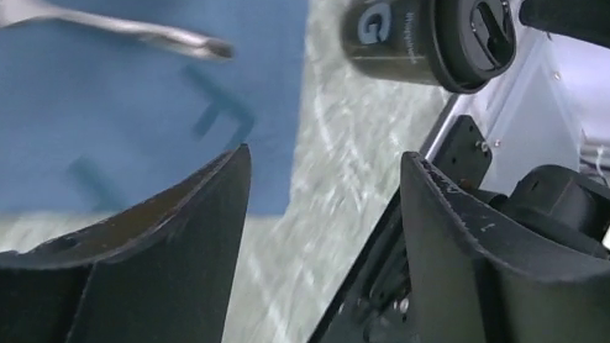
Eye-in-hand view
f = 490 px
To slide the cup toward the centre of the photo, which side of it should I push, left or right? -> right
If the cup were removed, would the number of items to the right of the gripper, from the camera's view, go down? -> yes
